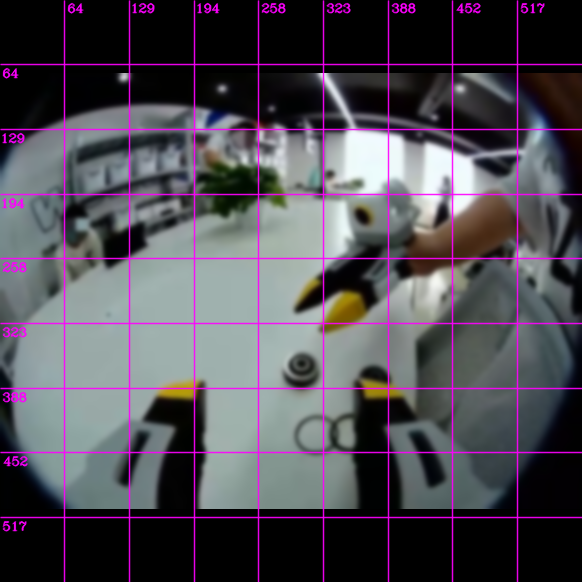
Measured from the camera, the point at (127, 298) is 14.2 in away.
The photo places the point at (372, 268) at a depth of 8.0 in.
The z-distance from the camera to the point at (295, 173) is 172.3 in.
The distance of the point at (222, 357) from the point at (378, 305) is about 11.3 in.
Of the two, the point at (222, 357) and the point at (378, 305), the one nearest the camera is the point at (222, 357).
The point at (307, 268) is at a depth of 18.5 in.
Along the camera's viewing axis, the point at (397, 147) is 137.4 in out.
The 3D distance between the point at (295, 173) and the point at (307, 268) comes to 193.3 in.
